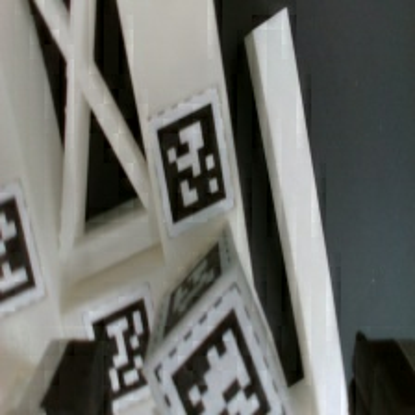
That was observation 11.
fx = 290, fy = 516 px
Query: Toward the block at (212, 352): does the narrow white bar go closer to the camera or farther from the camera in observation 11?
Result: closer
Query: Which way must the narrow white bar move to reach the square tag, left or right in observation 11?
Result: left
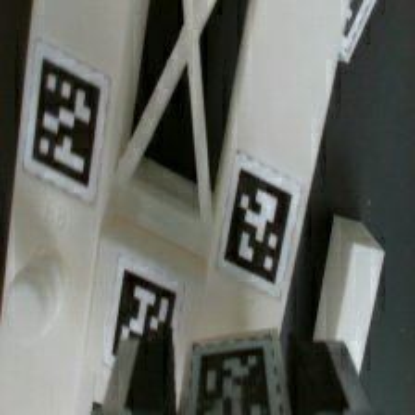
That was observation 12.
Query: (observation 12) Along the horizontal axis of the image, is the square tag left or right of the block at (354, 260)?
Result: left
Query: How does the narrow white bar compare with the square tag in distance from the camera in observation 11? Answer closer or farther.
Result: farther
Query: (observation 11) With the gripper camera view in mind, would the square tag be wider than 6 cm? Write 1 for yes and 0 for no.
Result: 0
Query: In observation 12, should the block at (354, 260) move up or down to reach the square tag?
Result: up
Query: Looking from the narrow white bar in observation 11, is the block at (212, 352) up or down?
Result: down
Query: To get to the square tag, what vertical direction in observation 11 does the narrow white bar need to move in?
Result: down
